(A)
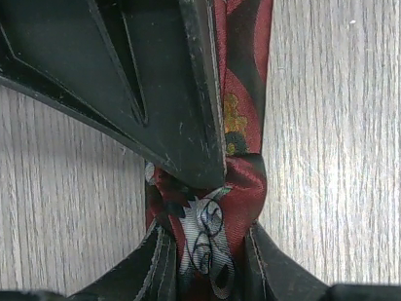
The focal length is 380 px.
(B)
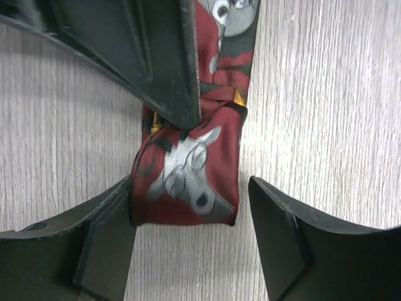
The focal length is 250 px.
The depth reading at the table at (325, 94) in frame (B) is 16.3 centimeters.
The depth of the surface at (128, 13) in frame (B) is 9.4 centimeters.
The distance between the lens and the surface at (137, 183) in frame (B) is 11.6 centimeters.
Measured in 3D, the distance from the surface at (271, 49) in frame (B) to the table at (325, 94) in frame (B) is 4.7 centimeters.
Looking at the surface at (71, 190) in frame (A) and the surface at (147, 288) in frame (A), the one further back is the surface at (71, 190) in frame (A).
